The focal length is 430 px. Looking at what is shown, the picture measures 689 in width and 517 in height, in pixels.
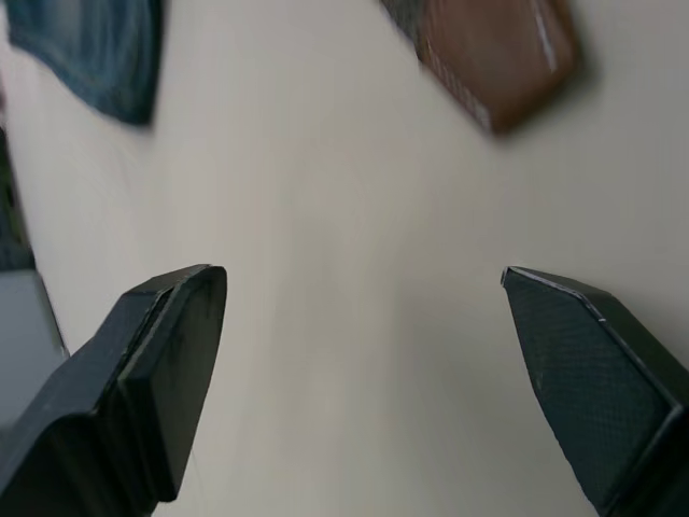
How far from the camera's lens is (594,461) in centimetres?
6.7

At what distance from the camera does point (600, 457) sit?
66mm

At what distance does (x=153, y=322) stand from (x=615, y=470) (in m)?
0.074

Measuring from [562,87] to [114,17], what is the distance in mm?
269

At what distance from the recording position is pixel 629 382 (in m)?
0.061

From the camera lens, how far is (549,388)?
0.079 m

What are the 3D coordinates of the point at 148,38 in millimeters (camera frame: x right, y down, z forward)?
(-104, -117, 224)

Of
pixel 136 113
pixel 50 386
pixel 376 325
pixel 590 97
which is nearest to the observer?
pixel 50 386

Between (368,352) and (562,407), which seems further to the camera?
(368,352)

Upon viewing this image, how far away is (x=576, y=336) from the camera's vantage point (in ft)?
0.234

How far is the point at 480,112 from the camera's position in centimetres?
9.0

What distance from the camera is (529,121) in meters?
0.087

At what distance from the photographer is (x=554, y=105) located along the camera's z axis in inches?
3.28

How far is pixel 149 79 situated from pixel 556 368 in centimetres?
24.8

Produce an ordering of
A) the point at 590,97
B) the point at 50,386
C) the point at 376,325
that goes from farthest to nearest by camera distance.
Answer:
the point at 376,325 → the point at 590,97 → the point at 50,386

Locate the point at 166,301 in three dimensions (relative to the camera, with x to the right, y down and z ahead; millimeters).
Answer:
(-29, 7, 70)

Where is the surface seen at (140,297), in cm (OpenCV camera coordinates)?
(-3.4, 0.7, 7.1)

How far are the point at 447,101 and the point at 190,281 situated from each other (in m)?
0.070

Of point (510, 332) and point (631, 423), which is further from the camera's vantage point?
point (510, 332)

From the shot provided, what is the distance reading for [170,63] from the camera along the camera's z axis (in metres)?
0.221

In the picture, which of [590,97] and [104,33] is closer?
[590,97]

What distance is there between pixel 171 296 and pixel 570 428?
73 mm
